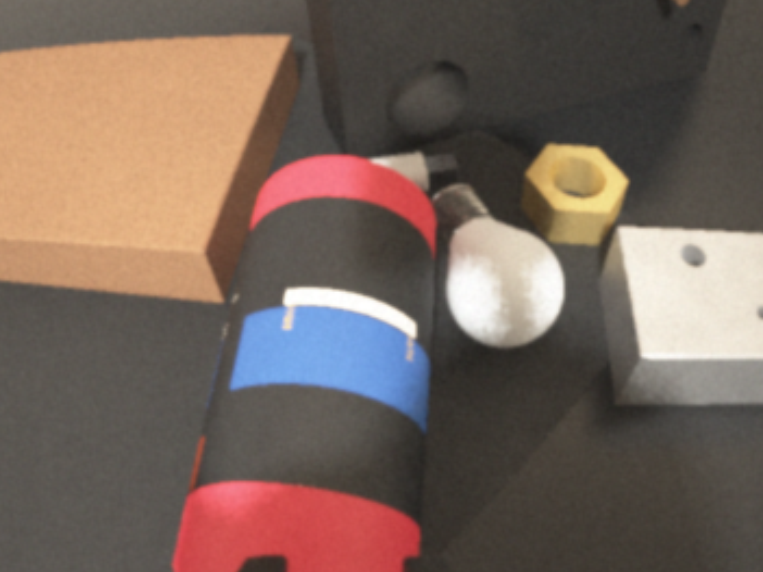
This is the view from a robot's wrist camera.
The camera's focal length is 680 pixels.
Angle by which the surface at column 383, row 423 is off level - 42 deg
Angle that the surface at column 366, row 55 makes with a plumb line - 0 deg
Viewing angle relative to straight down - 37 deg
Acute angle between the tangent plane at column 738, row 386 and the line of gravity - 0 deg
